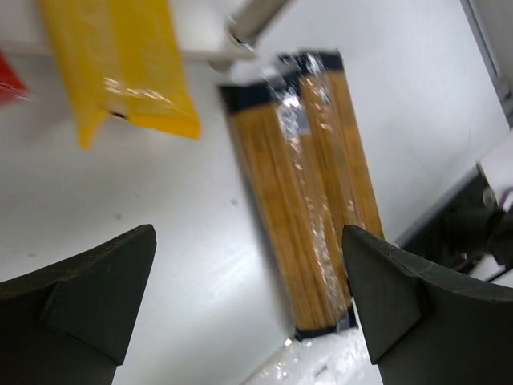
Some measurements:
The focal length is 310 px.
Question: Which side of the image should the yellow bag at x=120, y=64 move toward to become horizontally centred?
Answer: Right.

Question: Left or right: which way does the yellow bag at x=120, y=64 travel to reach the spaghetti bags at x=296, y=184 in this shot?
Answer: Right.

Question: Image-space vertical direction needed to move the yellow bag at x=120, y=64 onto the spaghetti bags at x=296, y=184: up or down?
Answer: Down.

Question: Can you tell whether the yellow bag at x=120, y=64 is farther from the camera or closer to it than the spaghetti bags at x=296, y=184?
Answer: Closer.

